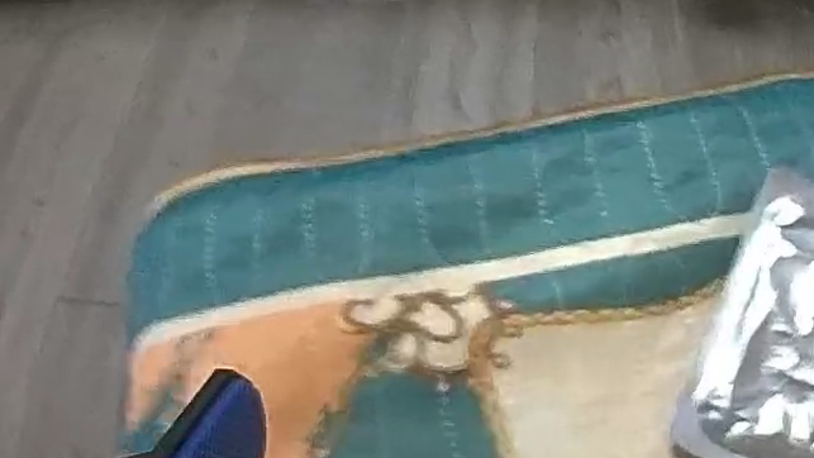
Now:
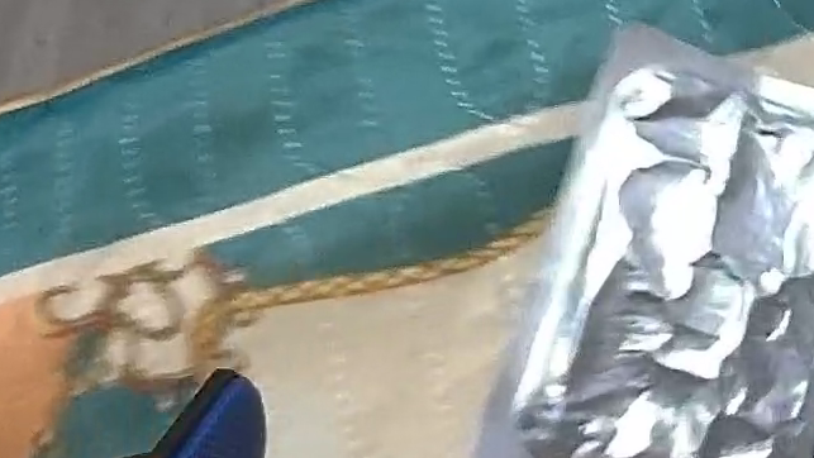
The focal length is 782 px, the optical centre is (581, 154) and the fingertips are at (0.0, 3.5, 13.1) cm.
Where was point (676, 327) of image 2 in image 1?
[801, 354]
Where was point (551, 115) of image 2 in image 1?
[725, 220]
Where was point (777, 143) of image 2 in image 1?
out of view
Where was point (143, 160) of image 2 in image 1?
[432, 219]
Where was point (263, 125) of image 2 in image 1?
[523, 206]
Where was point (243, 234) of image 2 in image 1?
[514, 277]
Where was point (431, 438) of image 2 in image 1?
[637, 419]
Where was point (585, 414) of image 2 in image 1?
[741, 405]
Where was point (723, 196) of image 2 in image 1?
out of view
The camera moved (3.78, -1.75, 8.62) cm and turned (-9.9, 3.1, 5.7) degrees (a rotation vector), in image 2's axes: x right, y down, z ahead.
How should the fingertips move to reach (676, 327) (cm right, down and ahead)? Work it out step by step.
Same point in image 1: (801, 354)
Lens distortion: small
Corrected for the turn = (801, 354) rotated by (9.9, -3.1, -5.7) degrees = (762, 194)
Parallax in y = 194 − 327 = -133 px
Pixels from centre = 194 − 154 = 40 px
Depth = (focal length × move down − pixels from centre × move ahead) ÷ parallax = (782 × (-1.75) − 40 × 8.62) ÷ (-133) = (-1368.5 − 344.8) ÷ (-133) = -1713.3 ÷ (-133) = 12.9 cm
Right of the camera = (x − centre x) × depth ÷ focal length = (676 − 581) × 12.9 ÷ 782 = 1.6 cm
Down from the camera = (y − centre y) × depth ÷ focal length = (327 − 154) × 12.9 ÷ 782 = 2.9 cm
Offset = (right, down, depth) − fingertips = (1.6, 2.9, 12.9) − (0.0, 3.5, 13.1) = (1.6, -0.6, -0.2) cm
Is that point where the fingertips would close? yes
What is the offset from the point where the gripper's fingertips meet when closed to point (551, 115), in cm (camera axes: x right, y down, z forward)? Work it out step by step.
Same point in image 1: (725, 220)
Lens distortion: small
Corrected for the turn = (725, 220) rotated by (9.9, -3.1, -5.7) degrees = (681, 72)
Parallax in x = 681 − 551 = 130 px
Pixels from centre = 681 − 581 = 100 px
Depth = (focal length × move right − pixels from centre × move ahead) ÷ parallax = (782 × 3.78 − 100 × 8.62) ÷ 130 = (2955.96 − 862) ÷ 130 = 2093.96 ÷ 130 = 16.1 cm
Right of the camera = (x − centre x) × depth ÷ focal length = (551 − 581) × 16.1 ÷ 782 = -0.6 cm
Down from the camera = (y − centre y) × depth ÷ focal length = (115 − 154) × 16.1 ÷ 782 = -0.8 cm
Offset = (right, down, depth) − fingertips = (-0.6, -0.8, 16.1) − (0.0, 3.5, 13.1) = (-0.6, -4.3, 3.0) cm
Is that point where the fingertips would close? no
